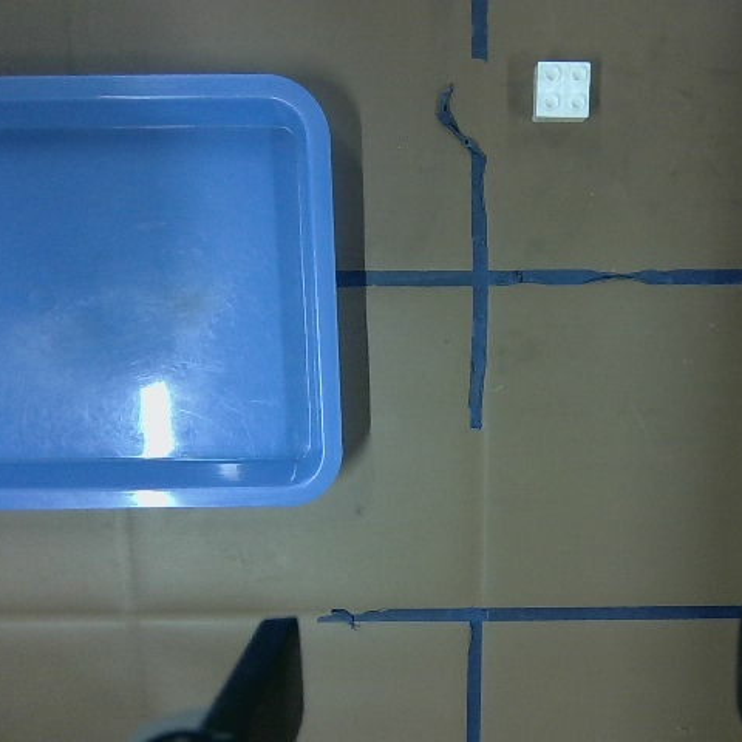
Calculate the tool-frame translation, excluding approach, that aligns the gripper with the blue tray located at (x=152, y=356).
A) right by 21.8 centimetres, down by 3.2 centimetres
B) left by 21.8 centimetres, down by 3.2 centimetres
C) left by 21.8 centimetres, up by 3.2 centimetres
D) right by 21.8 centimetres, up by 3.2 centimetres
C)
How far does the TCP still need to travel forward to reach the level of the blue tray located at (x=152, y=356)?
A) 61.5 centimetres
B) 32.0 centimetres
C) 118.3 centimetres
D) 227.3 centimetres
B)
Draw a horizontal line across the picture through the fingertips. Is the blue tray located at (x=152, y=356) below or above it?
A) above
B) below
A)
